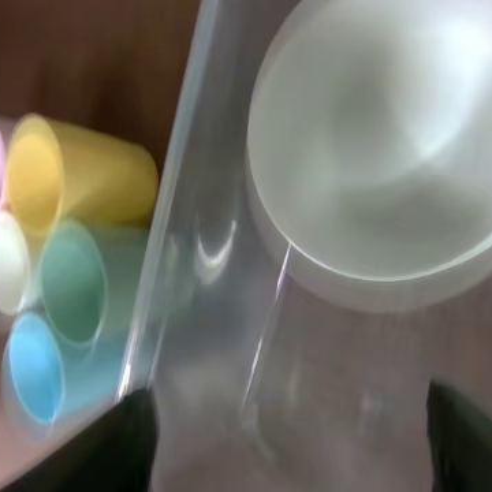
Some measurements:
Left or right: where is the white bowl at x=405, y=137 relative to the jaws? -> Right
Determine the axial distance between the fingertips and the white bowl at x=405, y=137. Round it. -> Approximately 16 cm
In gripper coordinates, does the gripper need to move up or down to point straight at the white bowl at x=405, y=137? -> Up
